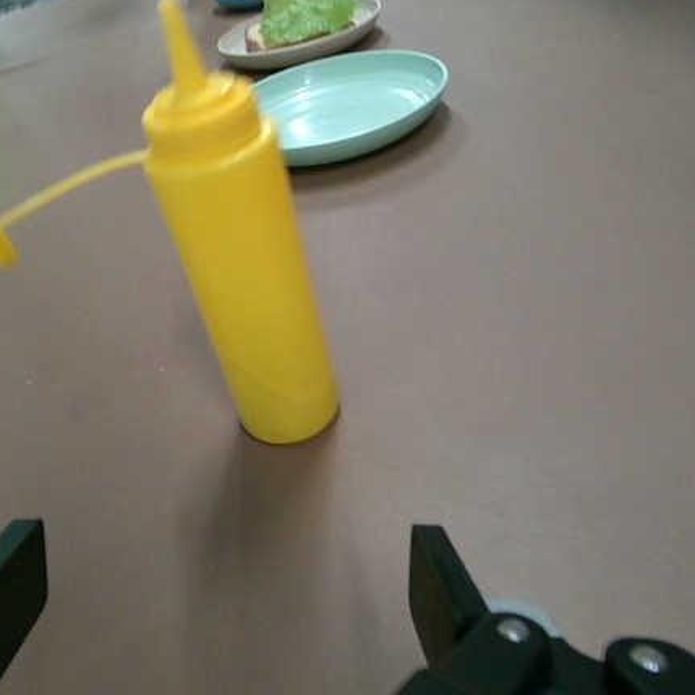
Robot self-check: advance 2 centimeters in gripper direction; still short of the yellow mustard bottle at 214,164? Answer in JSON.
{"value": true}
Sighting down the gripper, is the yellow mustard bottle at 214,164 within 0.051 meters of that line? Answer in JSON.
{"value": false}
